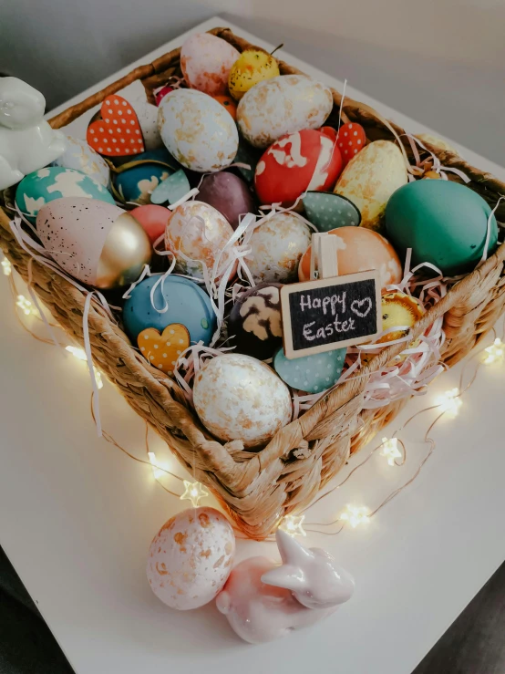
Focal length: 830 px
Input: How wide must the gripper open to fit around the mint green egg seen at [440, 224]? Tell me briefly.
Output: Roughly 0.047 m.
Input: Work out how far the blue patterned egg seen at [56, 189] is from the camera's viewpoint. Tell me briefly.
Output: About 0.476 m from the camera.
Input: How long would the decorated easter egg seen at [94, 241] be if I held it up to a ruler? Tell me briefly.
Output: 0.064 m end to end.
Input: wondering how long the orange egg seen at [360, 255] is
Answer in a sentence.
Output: My estimate is 0.051 m.
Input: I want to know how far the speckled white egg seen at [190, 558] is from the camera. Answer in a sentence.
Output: The speckled white egg seen at [190, 558] sits about 0.432 m away.
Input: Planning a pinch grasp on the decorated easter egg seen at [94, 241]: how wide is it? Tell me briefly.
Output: About 0.045 m.
